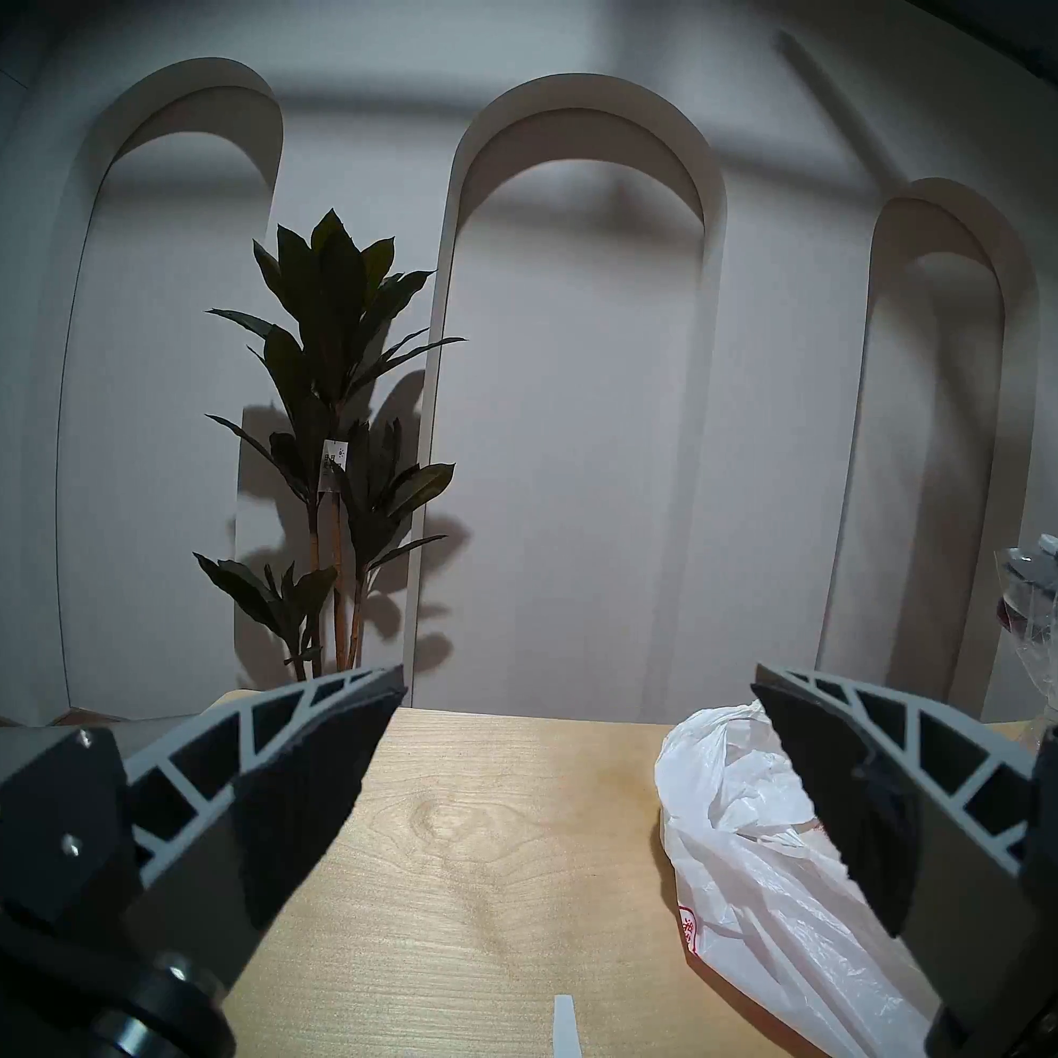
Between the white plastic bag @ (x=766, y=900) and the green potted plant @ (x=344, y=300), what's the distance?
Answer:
~124.7 centimeters
